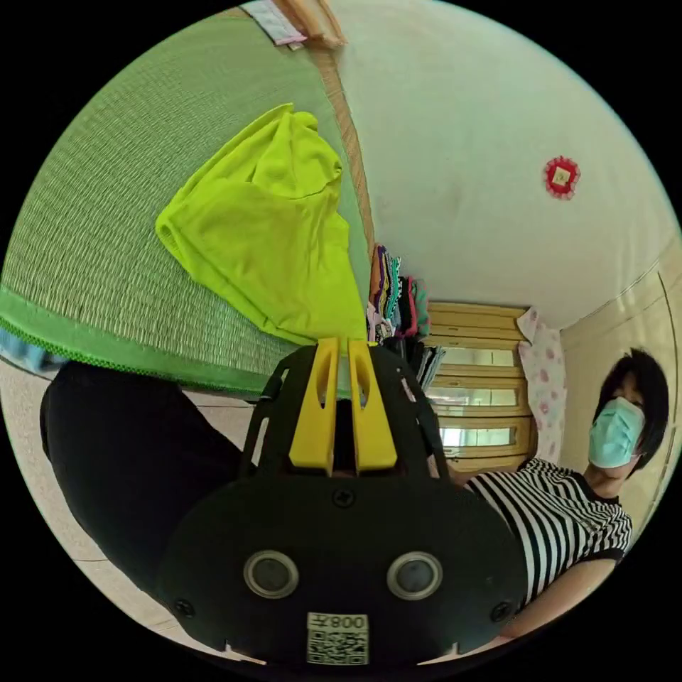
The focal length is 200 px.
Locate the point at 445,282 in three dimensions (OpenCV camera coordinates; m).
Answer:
(0.974, -0.621, 1.706)

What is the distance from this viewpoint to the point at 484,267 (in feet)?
4.482

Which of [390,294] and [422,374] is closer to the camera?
[390,294]

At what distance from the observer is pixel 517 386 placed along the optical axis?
162.7cm

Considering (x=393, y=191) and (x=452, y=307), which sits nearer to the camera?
(x=393, y=191)

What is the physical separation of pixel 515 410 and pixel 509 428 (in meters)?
0.200

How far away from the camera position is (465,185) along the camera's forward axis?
74.4cm

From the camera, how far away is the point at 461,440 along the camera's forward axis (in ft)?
5.486

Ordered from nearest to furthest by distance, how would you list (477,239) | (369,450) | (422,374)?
(369,450)
(477,239)
(422,374)

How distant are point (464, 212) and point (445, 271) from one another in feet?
2.145

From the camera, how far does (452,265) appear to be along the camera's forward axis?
1451mm

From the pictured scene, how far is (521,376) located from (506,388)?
0.803ft

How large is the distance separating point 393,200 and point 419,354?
113.2 cm

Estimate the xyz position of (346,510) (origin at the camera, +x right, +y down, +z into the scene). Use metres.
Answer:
(0.001, 0.045, 0.044)

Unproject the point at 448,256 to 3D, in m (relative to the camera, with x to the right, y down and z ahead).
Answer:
(0.840, -0.720, 1.365)

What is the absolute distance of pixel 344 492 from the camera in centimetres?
4.9

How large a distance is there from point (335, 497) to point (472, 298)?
2.384 m

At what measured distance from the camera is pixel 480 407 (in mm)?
1696

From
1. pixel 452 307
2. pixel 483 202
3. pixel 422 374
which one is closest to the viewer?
pixel 483 202

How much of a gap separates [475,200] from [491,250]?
0.507 metres

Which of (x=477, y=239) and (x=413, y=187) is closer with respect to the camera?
(x=413, y=187)

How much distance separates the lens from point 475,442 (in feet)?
5.373

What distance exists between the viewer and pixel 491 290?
1.644 m
